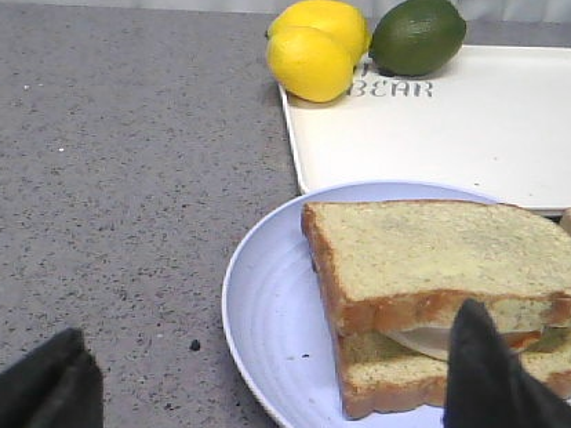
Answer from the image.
Physically, the whole lemon seen at column 309, row 62 is about 7 cm in length.
The whole lemon seen at column 309, row 62 measures 5 cm across.
From the whole lemon seen at column 309, row 62 to the top slice seen at column 399, row 263 it is 26 cm.
